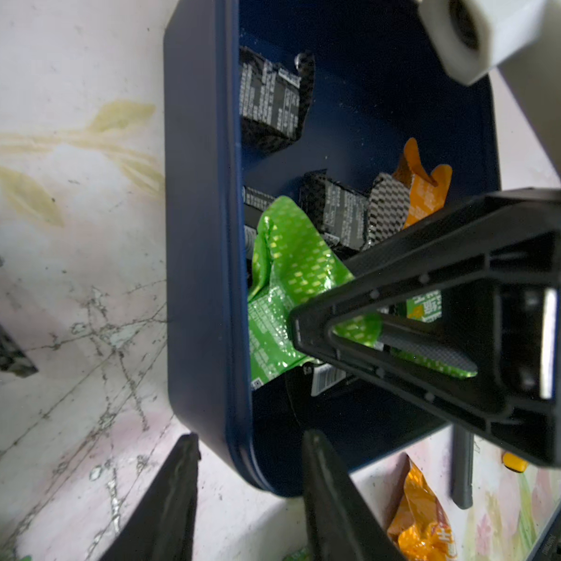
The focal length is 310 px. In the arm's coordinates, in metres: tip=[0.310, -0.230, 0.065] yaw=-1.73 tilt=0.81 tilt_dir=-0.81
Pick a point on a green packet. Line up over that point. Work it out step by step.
Green packet: pixel (298, 269)
Where the gripper would land: (250, 450)
Offset right in the image ~ 0.032 m
Offset up in the image ~ 0.056 m
Image right, in the arm's axes = (cos(yaw), sin(yaw)) = (cos(-1.73), sin(-1.73)) = (-0.159, -0.987)
Image up, in the arm's axes = (-sin(yaw), cos(yaw)) = (0.987, -0.159)
Move = offset right * image right + offset up * image up = 0.032 * (-0.159, -0.987) + 0.056 * (0.987, -0.159) = (0.050, -0.040) m
Goal = tip + move = (0.310, -0.230) + (0.050, -0.040) = (0.360, -0.270) m
Distance to move = sqrt(0.050**2 + (-0.040)**2) = 0.064 m
Lined up already (within 0.02 m)? 0.064 >= 0.02, so no
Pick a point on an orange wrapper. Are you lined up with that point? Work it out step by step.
Orange wrapper: pixel (420, 530)
Where the gripper would land: (250, 450)
Offset right in the image ~ 0.133 m
Offset up in the image ~ -0.076 m
Image right, in the arm's axes = (cos(yaw), sin(yaw)) = (cos(-1.73), sin(-1.73)) = (-0.159, -0.987)
Image up, in the arm's axes = (-sin(yaw), cos(yaw)) = (0.987, -0.159)
Move = offset right * image right + offset up * image up = 0.133 * (-0.159, -0.987) + (-0.076) * (0.987, -0.159) = (-0.096, -0.119) m
Goal = tip + move = (0.310, -0.230) + (-0.096, -0.119) = (0.214, -0.349) m
Distance to move = sqrt((-0.096)**2 + (-0.119)**2) = 0.153 m
Lined up (within 0.02 m)? 0.153 >= 0.02, so no
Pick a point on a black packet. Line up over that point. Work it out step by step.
Black packet: pixel (276, 92)
Where the gripper would land: (250, 450)
Offset right in the image ~ 0.029 m
Offset up in the image ~ 0.136 m
Image right, in the arm's axes = (cos(yaw), sin(yaw)) = (cos(-1.73), sin(-1.73)) = (-0.159, -0.987)
Image up, in the arm's axes = (-sin(yaw), cos(yaw)) = (0.987, -0.159)
Move = offset right * image right + offset up * image up = 0.029 * (-0.159, -0.987) + 0.136 * (0.987, -0.159) = (0.130, -0.050) m
Goal = tip + move = (0.310, -0.230) + (0.130, -0.050) = (0.440, -0.280) m
Distance to move = sqrt(0.130**2 + (-0.050)**2) = 0.139 m
Lined up already (within 0.02 m)? 0.139 >= 0.02, so no
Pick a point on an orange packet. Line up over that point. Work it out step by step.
Orange packet: pixel (429, 188)
Where the gripper would land: (250, 450)
Offset right in the image ~ 0.151 m
Offset up in the image ~ 0.116 m
Image right, in the arm's axes = (cos(yaw), sin(yaw)) = (cos(-1.73), sin(-1.73)) = (-0.159, -0.987)
Image up, in the arm's axes = (-sin(yaw), cos(yaw)) = (0.987, -0.159)
Move = offset right * image right + offset up * image up = 0.151 * (-0.159, -0.987) + 0.116 * (0.987, -0.159) = (0.090, -0.167) m
Goal = tip + move = (0.310, -0.230) + (0.090, -0.167) = (0.400, -0.397) m
Distance to move = sqrt(0.090**2 + (-0.167)**2) = 0.190 m
Lined up already (within 0.02 m)? 0.190 >= 0.02, so no
